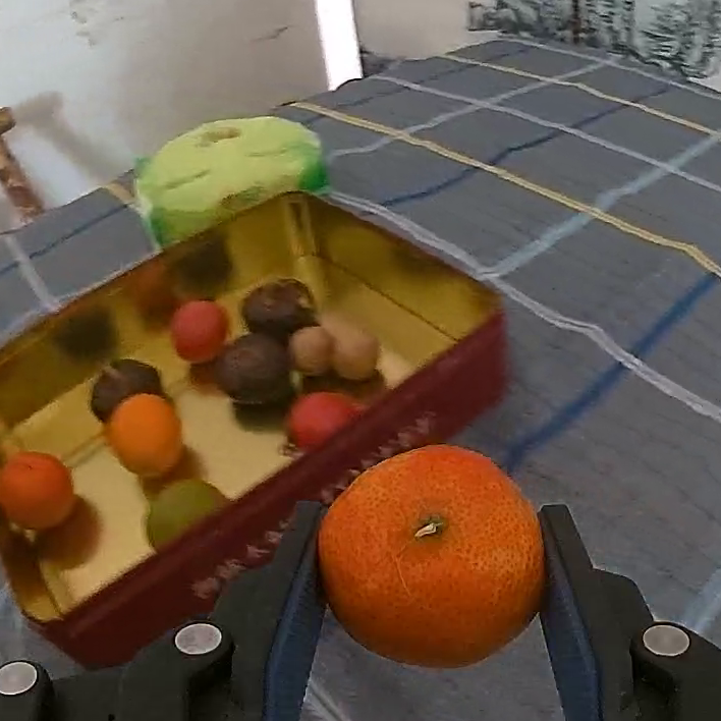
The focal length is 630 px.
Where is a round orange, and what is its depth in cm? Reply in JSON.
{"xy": [428, 547], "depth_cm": 9.5}
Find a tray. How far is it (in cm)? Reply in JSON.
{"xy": [235, 446], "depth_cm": 28.9}
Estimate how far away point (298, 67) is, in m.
1.15
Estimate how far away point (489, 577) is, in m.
0.09
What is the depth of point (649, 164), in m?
0.47
